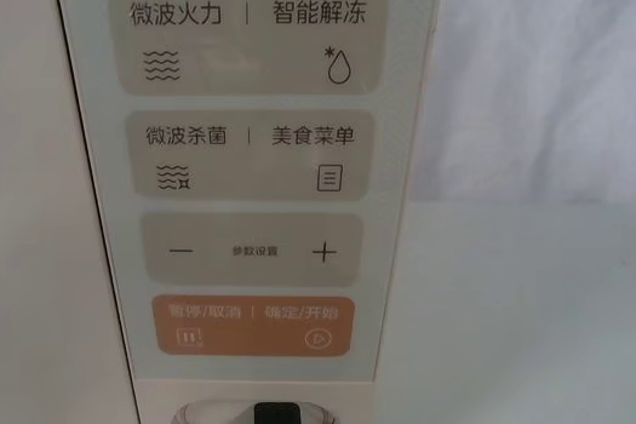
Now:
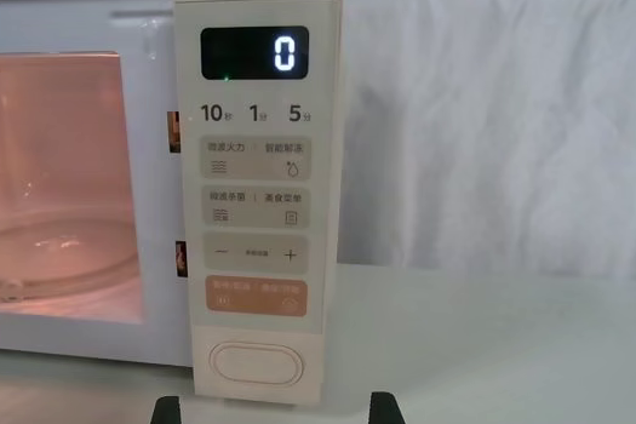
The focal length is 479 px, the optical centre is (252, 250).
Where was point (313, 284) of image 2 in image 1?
[365, 300]
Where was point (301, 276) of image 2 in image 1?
[343, 290]
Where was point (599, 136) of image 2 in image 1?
out of view
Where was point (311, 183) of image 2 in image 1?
[380, 99]
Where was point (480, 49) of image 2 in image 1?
out of view
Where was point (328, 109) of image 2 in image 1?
out of view
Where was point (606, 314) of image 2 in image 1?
out of view
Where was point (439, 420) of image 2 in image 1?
out of view
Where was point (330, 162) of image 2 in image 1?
[427, 48]
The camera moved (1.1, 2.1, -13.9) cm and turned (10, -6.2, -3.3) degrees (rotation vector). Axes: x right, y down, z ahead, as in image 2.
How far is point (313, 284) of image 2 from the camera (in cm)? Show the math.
Match in image 1: (365, 300)
Lens distortion: small
Without the rotation = (365, 300) rotated by (-10, 6.2, 3.3) degrees = (421, 399)
Shift in y = 399 - 284 = 115 px
Pixels from centre = 399 - 250 = 149 px
Depth = (focal length × move down - pixels from centre × move ahead) / shift = (479 × 2.1 - 149 × (-13.9)) / 115 = (1005.9 - (-2071.1)) / 115 = 3077 / 115 = 26.8 cm
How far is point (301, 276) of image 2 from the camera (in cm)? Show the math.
Match in image 1: (343, 290)
Lens distortion: small
Without the rotation = (343, 290) rotated by (-10, 6.2, 3.3) degrees = (397, 386)
Shift in y = 386 - 276 = 110 px
Pixels from centre = 386 - 250 = 136 px
Depth = (focal length × move down - pixels from centre × move ahead) / shift = (479 × 2.1 - 136 × (-13.9)) / 110 = (1005.9 - (-1890.4)) / 110 = 2896.3 / 110 = 26.3 cm
